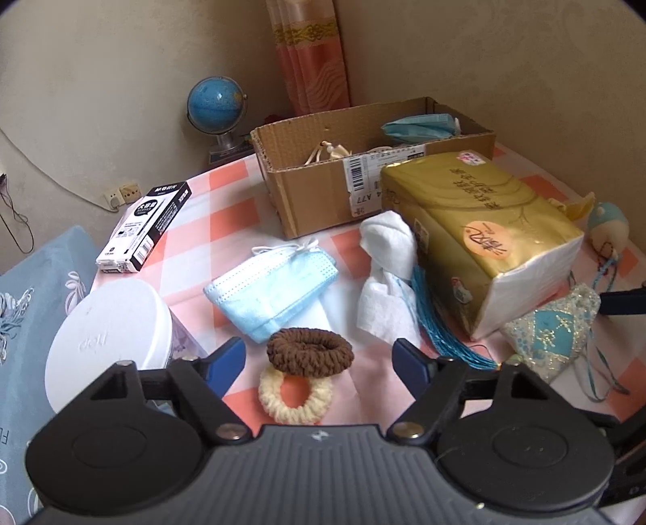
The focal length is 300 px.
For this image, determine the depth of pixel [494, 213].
15.8 cm
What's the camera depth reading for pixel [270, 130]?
31.3 cm
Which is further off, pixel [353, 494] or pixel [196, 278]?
pixel [196, 278]
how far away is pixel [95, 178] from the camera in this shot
97.2 cm
